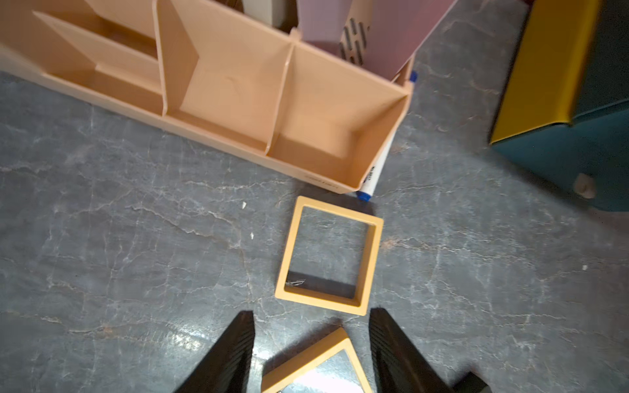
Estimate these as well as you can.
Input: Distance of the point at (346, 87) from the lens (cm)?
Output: Approximately 15.9 cm
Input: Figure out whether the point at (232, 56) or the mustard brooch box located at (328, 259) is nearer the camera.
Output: The point at (232, 56)
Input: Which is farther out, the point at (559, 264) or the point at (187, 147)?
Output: The point at (559, 264)
